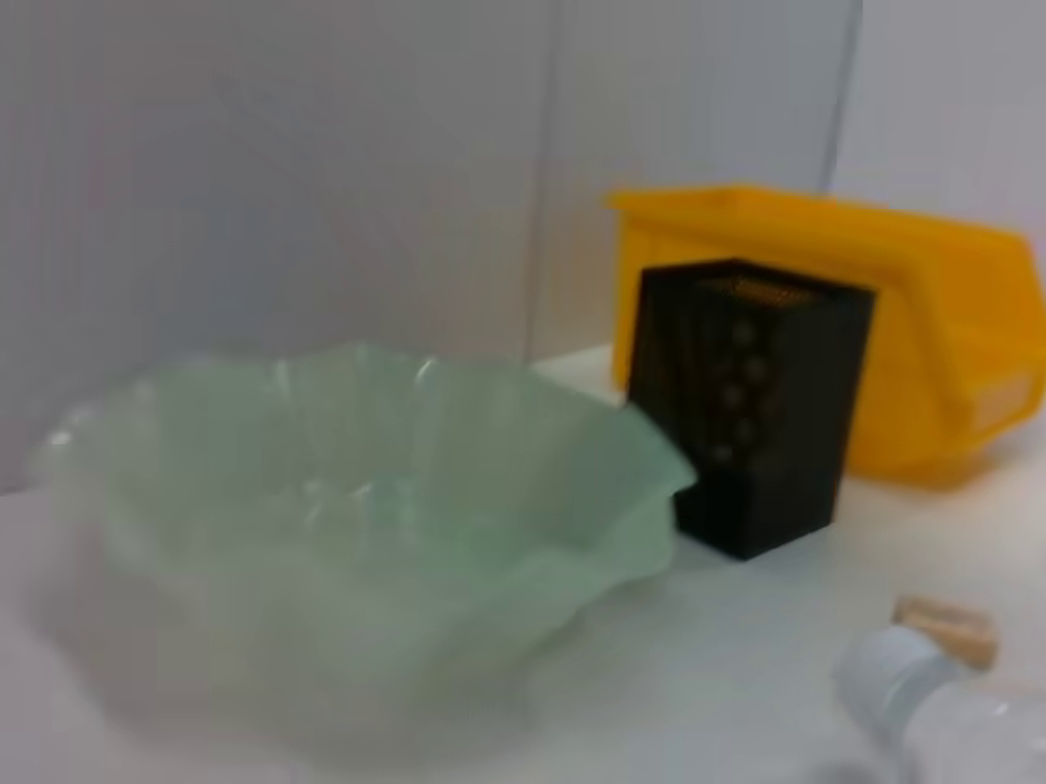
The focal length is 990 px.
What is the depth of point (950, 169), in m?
0.843
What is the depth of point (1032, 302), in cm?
54.7
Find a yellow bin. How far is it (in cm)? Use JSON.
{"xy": [956, 368], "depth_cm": 46.2}
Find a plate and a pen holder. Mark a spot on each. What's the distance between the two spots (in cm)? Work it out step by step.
Plate: pixel (345, 492), depth ≈ 42.4 cm
Pen holder: pixel (752, 400), depth ≈ 38.8 cm
Gap in the image plane ≈ 16.9 cm
Depth gap = 42.4 − 38.8 = 3.6 cm
Straight-line distance = √(gap in the image plane² + depth gap²) = √(16.9² + 3.6²) = 17.3 cm
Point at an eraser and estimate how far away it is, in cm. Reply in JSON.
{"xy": [947, 628], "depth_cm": 34.7}
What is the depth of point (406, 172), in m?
0.532
